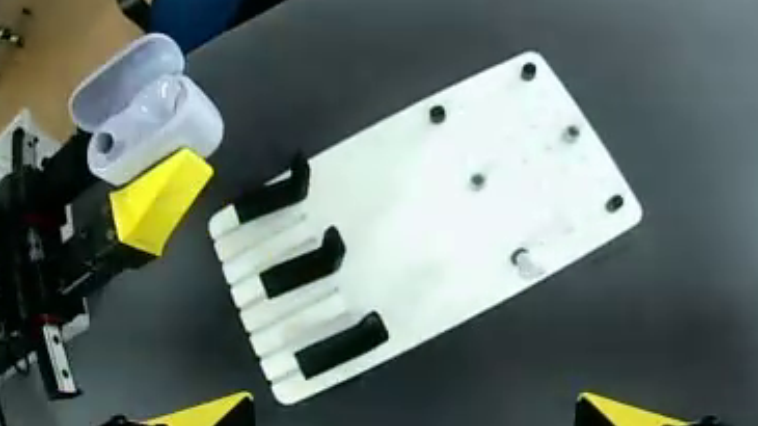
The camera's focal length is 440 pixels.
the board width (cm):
16.0
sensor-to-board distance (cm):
31.1
